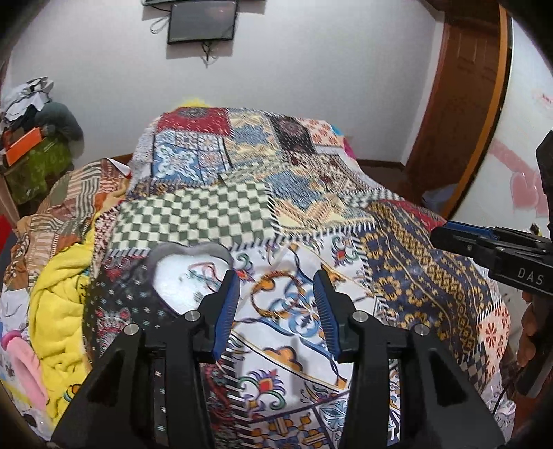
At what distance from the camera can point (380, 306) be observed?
0.235 metres

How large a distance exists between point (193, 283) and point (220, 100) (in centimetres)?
134.7

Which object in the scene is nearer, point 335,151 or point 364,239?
point 364,239

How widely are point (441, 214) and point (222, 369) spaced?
156.7 centimetres

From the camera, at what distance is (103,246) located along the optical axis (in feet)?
0.848

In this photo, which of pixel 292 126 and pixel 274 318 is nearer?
pixel 274 318

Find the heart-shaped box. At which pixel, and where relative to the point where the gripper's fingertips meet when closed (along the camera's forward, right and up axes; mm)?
(185, 279), offset (78, -100, -27)

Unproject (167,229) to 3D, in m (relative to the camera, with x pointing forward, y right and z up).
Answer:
(0.268, -0.153, -0.010)

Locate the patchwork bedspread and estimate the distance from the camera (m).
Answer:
(311, 193), 0.384 m

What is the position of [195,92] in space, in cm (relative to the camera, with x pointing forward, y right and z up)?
(109.7, -52.6, 83.3)

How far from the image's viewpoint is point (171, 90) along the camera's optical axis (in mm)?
1029

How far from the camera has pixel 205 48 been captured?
2.965ft

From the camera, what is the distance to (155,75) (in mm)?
911

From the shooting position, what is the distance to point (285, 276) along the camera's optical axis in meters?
0.251

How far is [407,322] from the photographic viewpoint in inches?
8.50

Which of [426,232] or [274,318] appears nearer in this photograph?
[274,318]

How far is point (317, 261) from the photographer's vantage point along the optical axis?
0.865 feet

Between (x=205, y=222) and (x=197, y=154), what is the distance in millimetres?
336

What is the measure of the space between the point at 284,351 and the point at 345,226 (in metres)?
0.193
